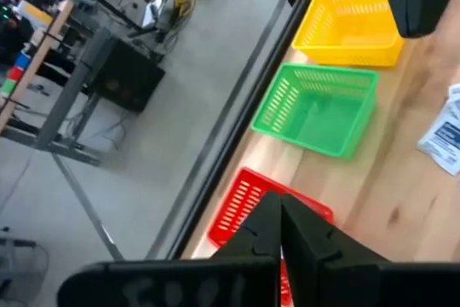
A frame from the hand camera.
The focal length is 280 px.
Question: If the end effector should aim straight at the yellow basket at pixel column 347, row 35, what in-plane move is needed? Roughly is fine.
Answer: right by 14 cm; up by 9 cm

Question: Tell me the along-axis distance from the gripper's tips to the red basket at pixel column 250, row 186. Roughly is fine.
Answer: roughly 27 cm

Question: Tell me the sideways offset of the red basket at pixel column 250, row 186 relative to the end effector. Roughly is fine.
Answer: left by 2 cm

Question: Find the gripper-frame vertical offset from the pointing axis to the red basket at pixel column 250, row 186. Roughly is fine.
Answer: down by 12 cm

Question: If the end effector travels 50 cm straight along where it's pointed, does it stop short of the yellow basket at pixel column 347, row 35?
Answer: no

